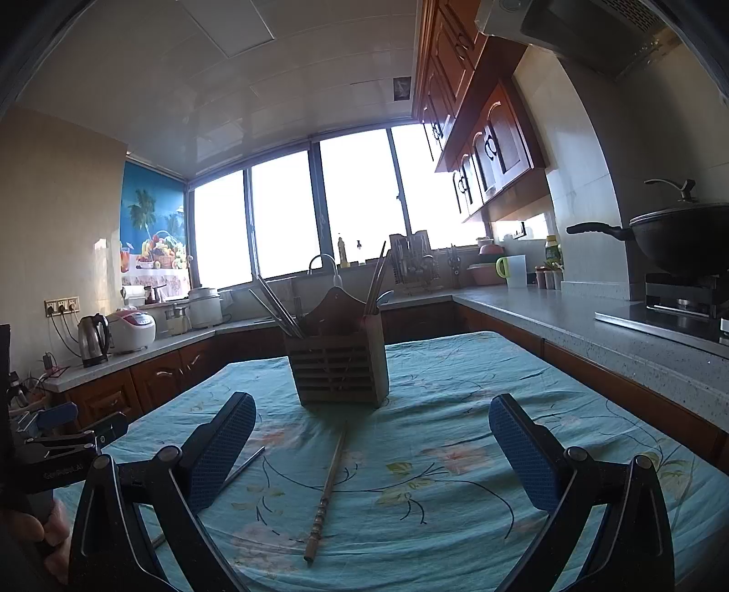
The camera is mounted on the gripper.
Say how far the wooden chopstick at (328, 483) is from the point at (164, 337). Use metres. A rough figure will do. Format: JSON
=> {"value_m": 1.84}
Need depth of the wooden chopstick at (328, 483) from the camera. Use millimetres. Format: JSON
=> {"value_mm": 234}
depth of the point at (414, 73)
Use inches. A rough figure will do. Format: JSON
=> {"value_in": 53}
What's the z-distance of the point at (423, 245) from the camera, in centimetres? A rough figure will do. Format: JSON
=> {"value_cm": 180}
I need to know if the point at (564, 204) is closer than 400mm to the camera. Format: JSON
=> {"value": false}
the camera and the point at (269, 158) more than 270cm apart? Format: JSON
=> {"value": false}
